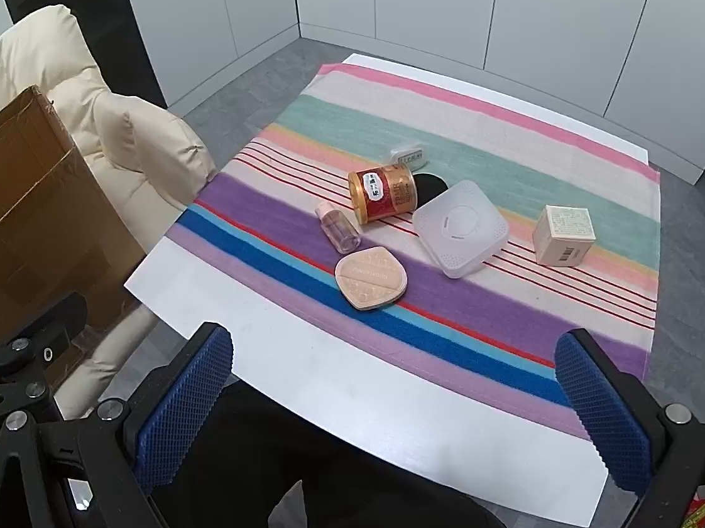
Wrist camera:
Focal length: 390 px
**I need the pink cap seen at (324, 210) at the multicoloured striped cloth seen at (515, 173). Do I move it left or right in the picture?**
right

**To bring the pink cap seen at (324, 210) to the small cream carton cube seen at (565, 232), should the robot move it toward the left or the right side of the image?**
right

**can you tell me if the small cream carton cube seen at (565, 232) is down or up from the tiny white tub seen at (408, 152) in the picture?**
down

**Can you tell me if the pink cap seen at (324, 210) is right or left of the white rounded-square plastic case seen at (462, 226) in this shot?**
left

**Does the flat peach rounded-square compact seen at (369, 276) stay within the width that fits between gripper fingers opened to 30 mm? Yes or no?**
no

